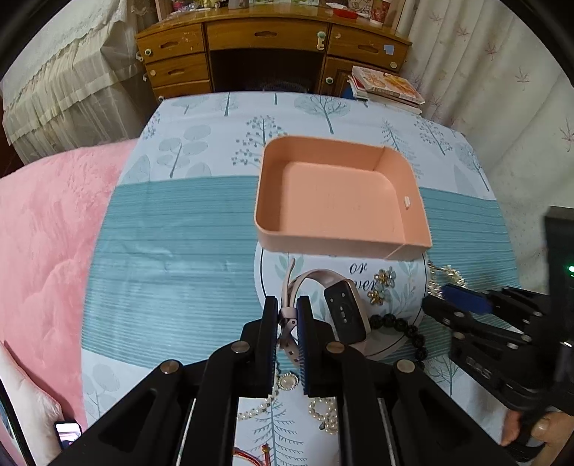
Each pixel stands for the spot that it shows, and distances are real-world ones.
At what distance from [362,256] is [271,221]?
4.17 inches

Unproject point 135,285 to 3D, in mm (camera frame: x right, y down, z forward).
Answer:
(-170, 57, 209)

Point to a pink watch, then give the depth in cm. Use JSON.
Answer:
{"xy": [342, 309], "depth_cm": 13.8}

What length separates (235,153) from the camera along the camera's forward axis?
0.958 feet

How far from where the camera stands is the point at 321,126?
1.074ft

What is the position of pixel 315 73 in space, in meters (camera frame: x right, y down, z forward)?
(0.143, -0.778, 0.898)

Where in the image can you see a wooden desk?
[269,43]

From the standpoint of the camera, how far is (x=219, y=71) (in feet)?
2.882

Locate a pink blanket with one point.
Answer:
[43,254]

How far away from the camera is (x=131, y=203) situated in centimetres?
25.2

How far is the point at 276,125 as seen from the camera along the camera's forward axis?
1.053 ft

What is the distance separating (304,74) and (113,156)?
94.0 cm

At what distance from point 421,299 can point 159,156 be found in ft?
1.315

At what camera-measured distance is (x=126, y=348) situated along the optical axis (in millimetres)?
178

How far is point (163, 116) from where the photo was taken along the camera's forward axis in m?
0.330

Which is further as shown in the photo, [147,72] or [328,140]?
[147,72]

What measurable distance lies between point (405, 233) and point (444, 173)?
17.6 cm

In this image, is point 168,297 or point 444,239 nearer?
point 168,297

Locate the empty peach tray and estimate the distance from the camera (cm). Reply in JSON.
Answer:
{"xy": [339, 195], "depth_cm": 27.0}

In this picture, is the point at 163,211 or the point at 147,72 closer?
the point at 163,211

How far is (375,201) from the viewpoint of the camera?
0.888 feet
